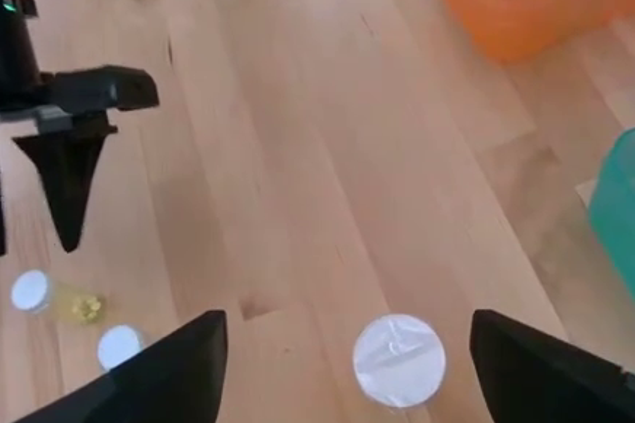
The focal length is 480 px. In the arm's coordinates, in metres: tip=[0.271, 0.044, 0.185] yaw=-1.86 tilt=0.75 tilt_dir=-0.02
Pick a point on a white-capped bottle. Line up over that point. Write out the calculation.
White-capped bottle: at (399, 359)
Going straight down, the gripper lands at: (398, 379)
Offset right in the picture ≈ 0.002 m
Offset up in the picture ≈ 0.009 m
Picture right, in the arm's axes = (cos(yaw), sin(yaw)) = (cos(-1.86), sin(-1.86)) = (-0.285, -0.958)
Picture up, in the arm's axes = (-sin(yaw), cos(yaw)) = (0.958, -0.285)
Move = offset right · picture right + offset up · picture up = 0.002 · (-0.285, -0.958) + 0.009 · (0.958, -0.285) = (0.008, -0.004) m
Target = tip + move = (0.271, 0.044) + (0.008, -0.004) = (0.279, 0.040) m
Distance to move = √(0.008² + (-0.004)²) = 0.009 m
Lined up before the move (within 0.02 m)? 0.009 < 0.02, so yes
